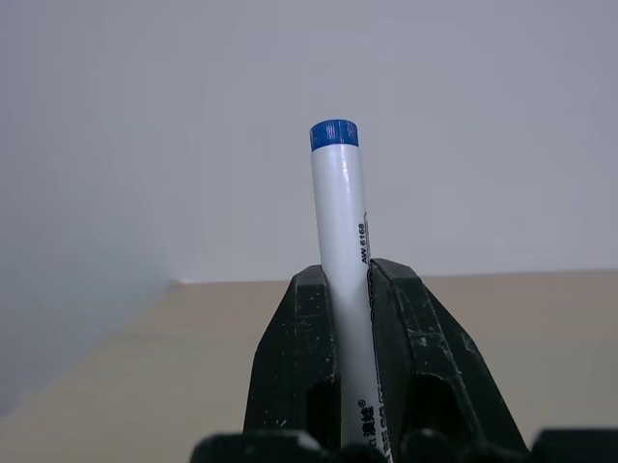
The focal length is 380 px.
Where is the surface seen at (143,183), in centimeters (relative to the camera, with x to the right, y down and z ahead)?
(-33.6, -10.0, 77.0)

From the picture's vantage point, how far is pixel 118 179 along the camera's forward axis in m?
0.779

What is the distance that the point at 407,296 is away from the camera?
0.073 metres

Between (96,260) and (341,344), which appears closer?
(341,344)

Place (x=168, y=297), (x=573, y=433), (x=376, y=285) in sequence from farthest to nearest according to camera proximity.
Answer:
(x=168, y=297) → (x=376, y=285) → (x=573, y=433)

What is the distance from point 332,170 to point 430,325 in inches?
1.78

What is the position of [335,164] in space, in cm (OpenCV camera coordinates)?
(0.6, -1.7, 9.5)

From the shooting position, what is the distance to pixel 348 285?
0.091 m

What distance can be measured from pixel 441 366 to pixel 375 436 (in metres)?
0.035

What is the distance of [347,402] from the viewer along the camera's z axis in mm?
86

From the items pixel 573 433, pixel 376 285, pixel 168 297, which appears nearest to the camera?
pixel 573 433

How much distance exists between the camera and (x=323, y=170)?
0.313 ft

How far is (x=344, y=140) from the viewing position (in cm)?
9.4

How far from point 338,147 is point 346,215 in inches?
0.67

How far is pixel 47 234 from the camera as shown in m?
0.835

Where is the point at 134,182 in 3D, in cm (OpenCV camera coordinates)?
(-35.5, -10.3, 77.3)

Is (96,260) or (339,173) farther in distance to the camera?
(96,260)

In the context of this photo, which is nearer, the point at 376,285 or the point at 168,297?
the point at 376,285

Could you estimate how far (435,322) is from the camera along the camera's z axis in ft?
0.221

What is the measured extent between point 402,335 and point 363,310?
0.025 meters

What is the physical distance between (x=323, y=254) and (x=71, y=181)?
2.855 feet

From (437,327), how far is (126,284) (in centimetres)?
89.0

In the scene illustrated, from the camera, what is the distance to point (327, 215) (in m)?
0.094
